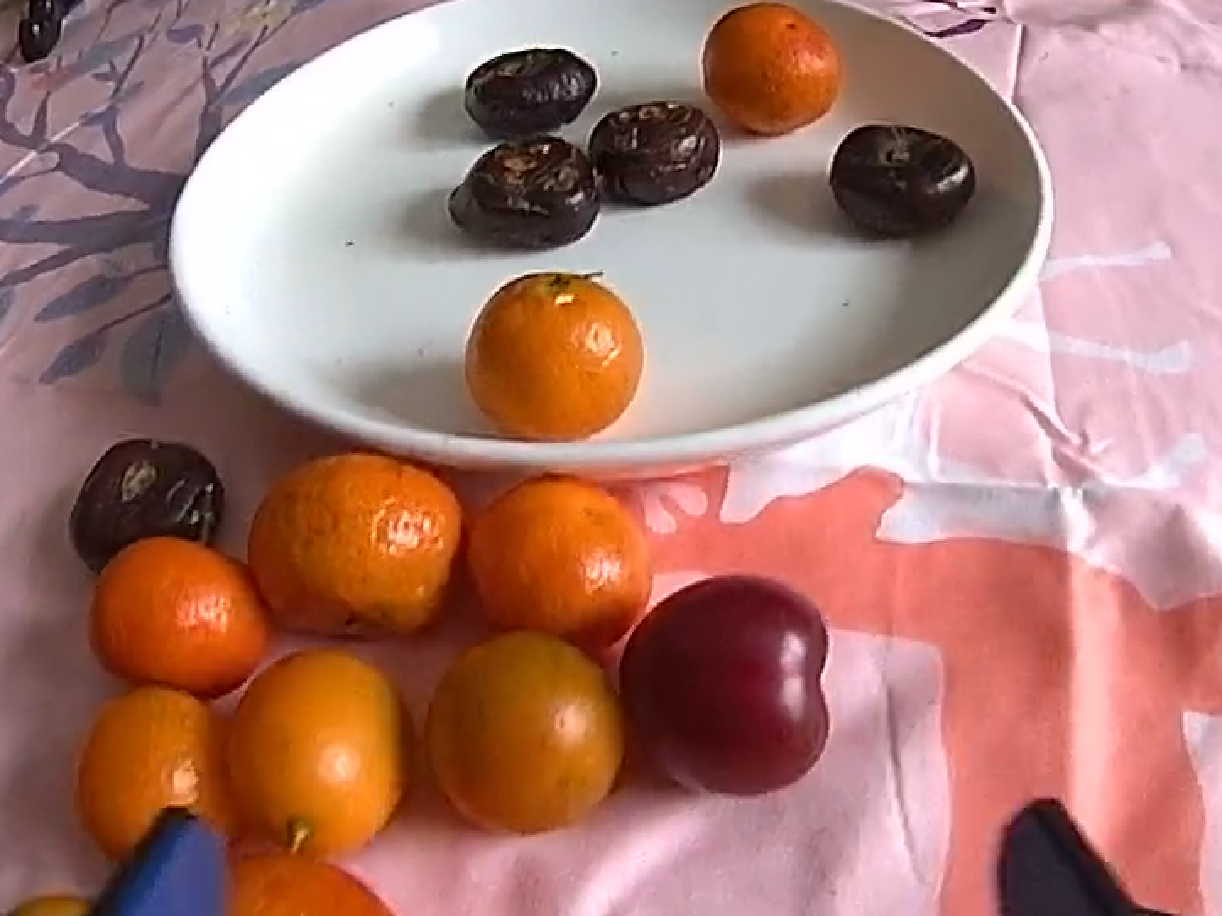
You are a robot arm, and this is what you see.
Prompt: So in this shot, is the dark fruit near 720,668 right or left of the white plate near 327,279?
Response: right

Prompt: To get the dark fruit near 720,668 over to the white plate near 327,279, would it have to move closer to the camera or farther from the camera?
Response: farther

Prompt: As seen in the frame, should the dark fruit near 720,668 be carried up or down to reach the white plate near 327,279?
Response: up

Prompt: At a 8 centimeters opening, is the dark fruit near 720,668 too wide for the gripper fingers? Return a boolean.
Response: False

